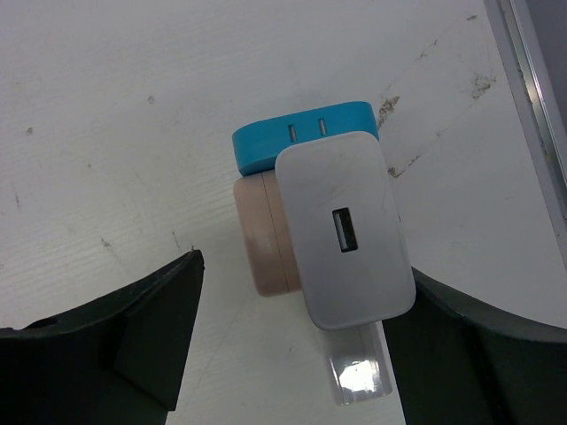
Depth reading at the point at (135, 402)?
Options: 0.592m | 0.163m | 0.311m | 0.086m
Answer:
0.086m
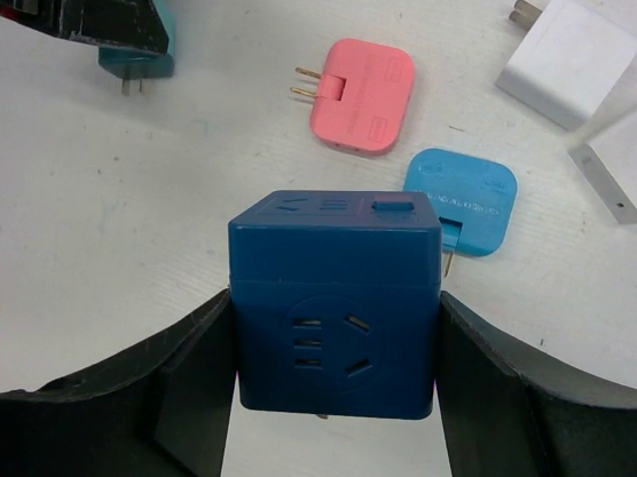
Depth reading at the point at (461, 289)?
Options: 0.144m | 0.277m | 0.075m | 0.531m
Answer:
0.277m
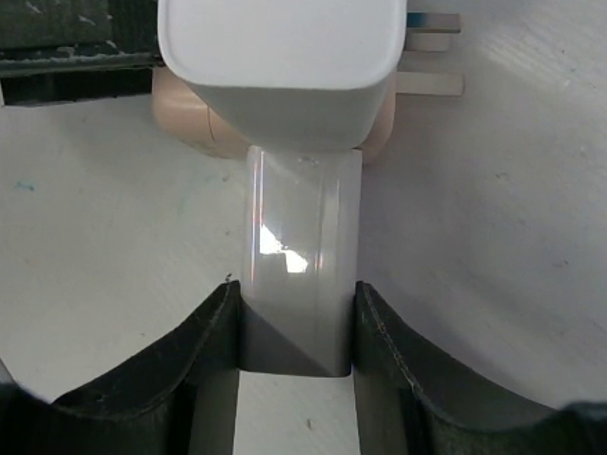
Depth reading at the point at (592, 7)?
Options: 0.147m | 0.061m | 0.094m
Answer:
0.147m
